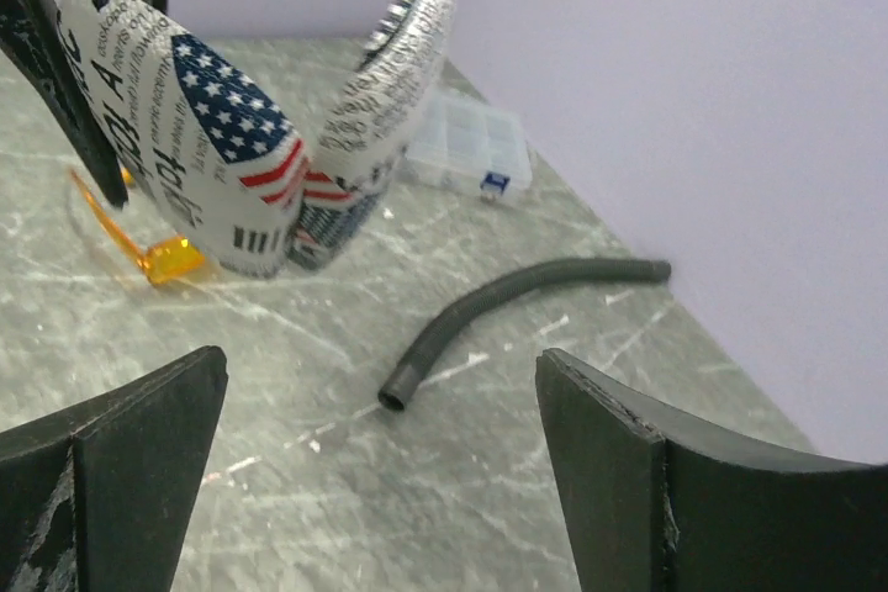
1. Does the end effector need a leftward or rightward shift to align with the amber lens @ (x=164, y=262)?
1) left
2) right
1
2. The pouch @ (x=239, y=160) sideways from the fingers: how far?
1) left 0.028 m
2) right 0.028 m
1
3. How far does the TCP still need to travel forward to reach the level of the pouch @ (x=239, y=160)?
0.012 m
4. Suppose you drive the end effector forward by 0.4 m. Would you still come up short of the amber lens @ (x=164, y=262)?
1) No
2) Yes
1
